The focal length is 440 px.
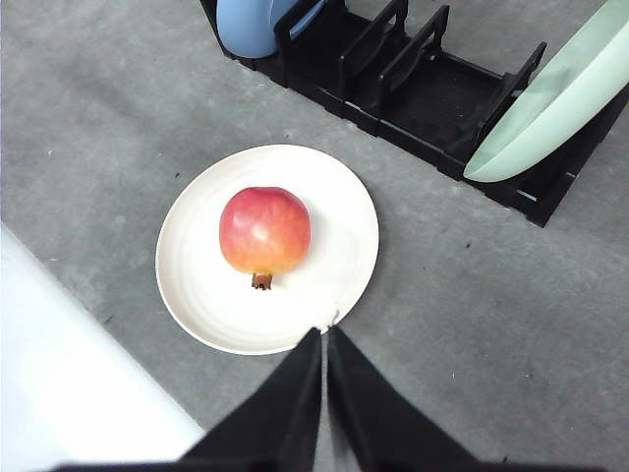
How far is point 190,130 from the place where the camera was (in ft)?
1.630

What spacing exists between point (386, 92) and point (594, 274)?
0.236 meters

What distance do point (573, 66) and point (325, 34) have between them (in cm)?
26.0

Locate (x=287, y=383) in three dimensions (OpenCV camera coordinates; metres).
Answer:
(-0.007, 0.030, 0.091)

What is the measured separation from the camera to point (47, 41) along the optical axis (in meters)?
0.602

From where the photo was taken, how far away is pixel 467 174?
0.346 meters

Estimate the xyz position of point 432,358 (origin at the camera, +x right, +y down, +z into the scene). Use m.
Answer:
(0.088, 0.099, 0.355)

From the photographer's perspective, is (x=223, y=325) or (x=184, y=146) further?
(x=184, y=146)

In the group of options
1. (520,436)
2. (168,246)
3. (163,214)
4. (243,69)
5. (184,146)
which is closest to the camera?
(520,436)

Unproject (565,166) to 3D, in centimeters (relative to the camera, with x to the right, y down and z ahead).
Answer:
(17.7, -5.0, 32.7)

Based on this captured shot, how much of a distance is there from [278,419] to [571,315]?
1.131 ft

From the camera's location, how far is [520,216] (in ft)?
1.296

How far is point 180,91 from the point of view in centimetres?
52.4

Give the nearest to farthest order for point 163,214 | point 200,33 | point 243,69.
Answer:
point 163,214, point 243,69, point 200,33

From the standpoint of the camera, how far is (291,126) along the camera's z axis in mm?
478

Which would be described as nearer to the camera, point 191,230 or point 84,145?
point 191,230

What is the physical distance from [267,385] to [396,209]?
0.341 meters

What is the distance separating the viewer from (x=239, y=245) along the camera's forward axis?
1.202ft

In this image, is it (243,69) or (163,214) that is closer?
(163,214)

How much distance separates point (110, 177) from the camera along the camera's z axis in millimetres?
484

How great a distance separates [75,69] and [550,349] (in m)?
0.617

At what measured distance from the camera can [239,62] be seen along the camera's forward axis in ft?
1.739

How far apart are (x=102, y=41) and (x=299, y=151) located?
349 millimetres
